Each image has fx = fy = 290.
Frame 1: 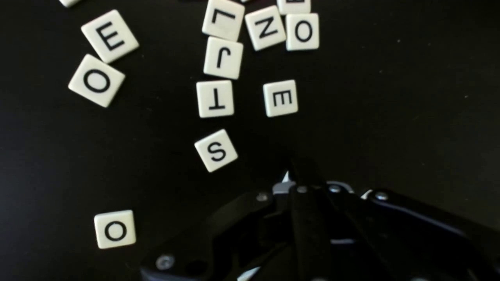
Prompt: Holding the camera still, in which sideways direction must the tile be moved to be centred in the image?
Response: right

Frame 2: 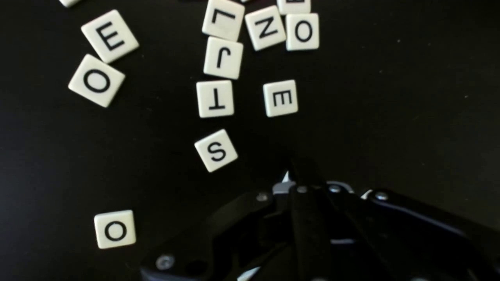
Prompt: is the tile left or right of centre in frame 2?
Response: left

